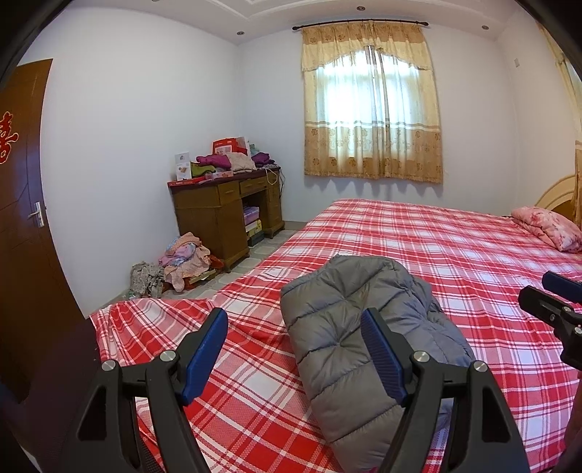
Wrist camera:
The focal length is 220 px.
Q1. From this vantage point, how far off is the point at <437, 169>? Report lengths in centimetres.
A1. Approximately 178.9 centimetres

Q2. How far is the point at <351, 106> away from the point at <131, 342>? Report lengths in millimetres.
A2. Approximately 2443 millimetres

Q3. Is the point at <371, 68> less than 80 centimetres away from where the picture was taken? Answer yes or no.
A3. No

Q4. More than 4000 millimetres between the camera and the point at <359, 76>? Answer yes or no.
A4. No

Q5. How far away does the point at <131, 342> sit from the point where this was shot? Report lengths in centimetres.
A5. Approximately 35.3 centimetres

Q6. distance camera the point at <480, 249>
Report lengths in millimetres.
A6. Approximately 662 millimetres

